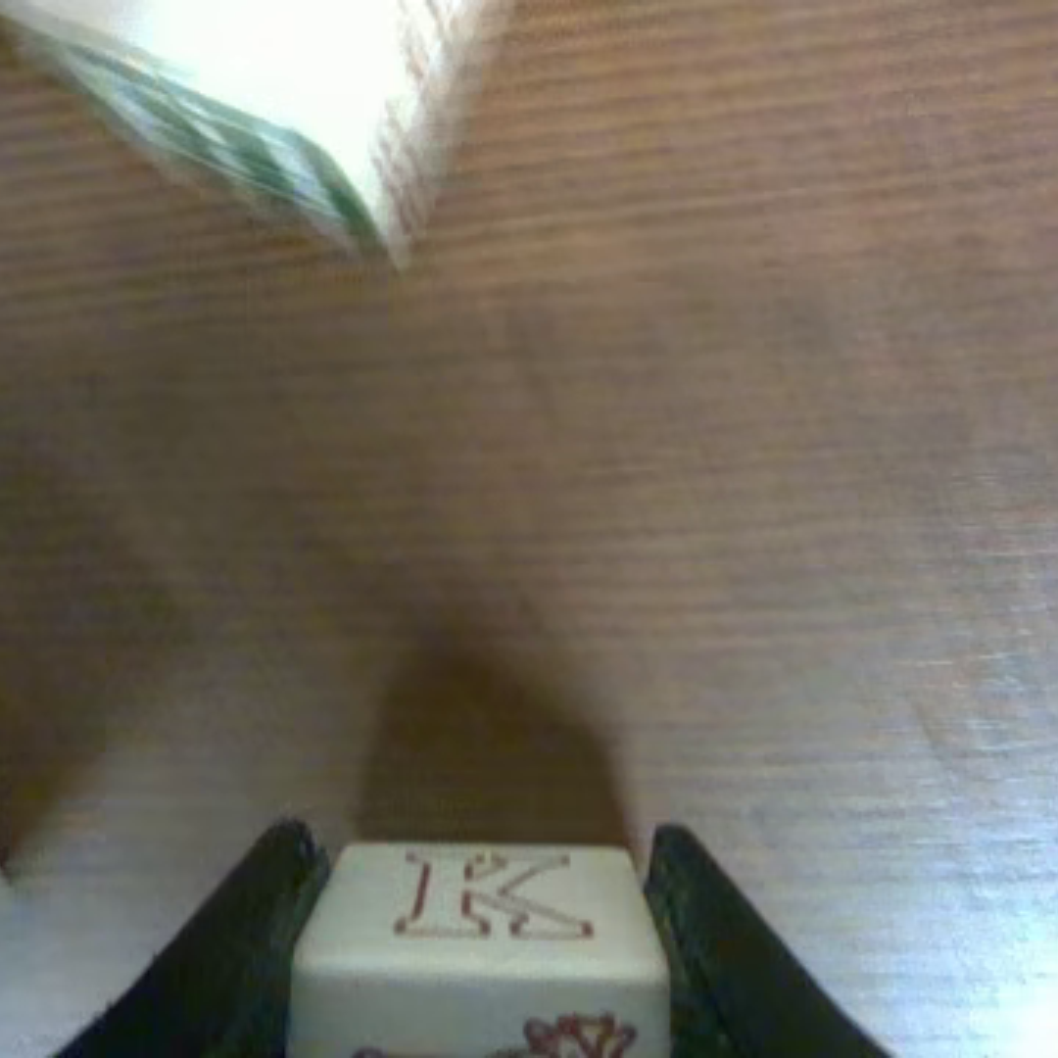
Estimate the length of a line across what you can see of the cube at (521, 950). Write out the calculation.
Physical size ≈ 2.9 cm
Edges: (298, 950), (662, 950)
Apparent size = 662 - 298 = 364 px
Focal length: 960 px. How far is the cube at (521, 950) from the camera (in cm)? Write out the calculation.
Distance = focal length × physical size / apparent size = 960 × 2.9 / 364 = 7.6 cm
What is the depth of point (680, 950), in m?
0.074
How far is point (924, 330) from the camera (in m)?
0.102
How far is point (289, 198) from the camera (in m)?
0.102
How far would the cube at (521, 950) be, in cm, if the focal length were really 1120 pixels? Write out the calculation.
Distance = focal length × physical size / apparent size = 1120 × 2.9 / 364 = 8.9 cm
